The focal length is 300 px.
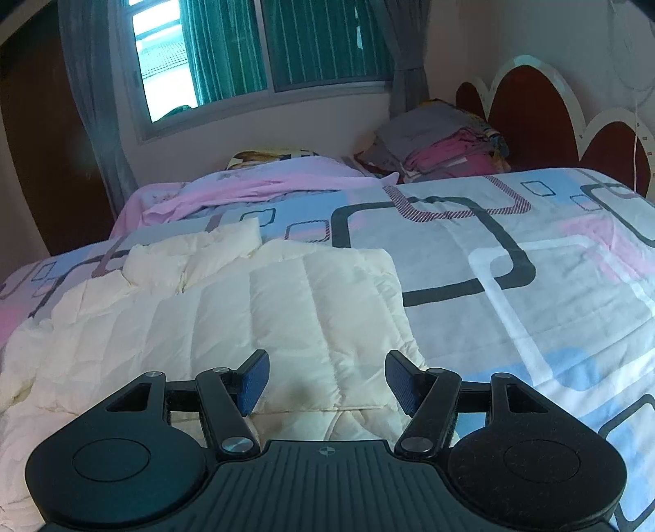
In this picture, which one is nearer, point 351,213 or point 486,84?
point 351,213

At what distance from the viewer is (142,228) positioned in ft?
1.879

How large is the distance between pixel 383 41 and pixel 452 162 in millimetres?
958

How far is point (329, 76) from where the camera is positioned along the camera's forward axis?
1473 millimetres

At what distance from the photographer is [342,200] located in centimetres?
53.0

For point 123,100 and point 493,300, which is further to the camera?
point 123,100

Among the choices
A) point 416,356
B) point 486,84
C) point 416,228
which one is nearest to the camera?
point 416,356

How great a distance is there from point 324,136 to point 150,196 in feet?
3.542

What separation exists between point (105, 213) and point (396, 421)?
2.082 m

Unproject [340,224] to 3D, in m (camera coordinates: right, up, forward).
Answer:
(0.020, 0.089, 0.460)

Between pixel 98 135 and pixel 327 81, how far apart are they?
138.1 centimetres

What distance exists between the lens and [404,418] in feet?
0.613

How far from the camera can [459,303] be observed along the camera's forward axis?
30.1 cm

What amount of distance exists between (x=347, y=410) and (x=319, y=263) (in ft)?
0.583

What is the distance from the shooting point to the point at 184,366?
24.9 centimetres

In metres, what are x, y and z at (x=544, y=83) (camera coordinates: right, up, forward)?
(0.881, 0.812, 0.797)

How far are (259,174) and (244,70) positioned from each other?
1170 mm

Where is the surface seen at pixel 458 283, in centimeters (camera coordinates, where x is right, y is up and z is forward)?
(14.8, 0.0, 32.4)

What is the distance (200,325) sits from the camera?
0.288 meters

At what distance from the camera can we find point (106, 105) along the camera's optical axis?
3.893 feet

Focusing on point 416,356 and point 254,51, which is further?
point 254,51

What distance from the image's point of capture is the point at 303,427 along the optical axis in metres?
0.188

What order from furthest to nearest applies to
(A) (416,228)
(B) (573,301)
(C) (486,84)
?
1. (C) (486,84)
2. (A) (416,228)
3. (B) (573,301)
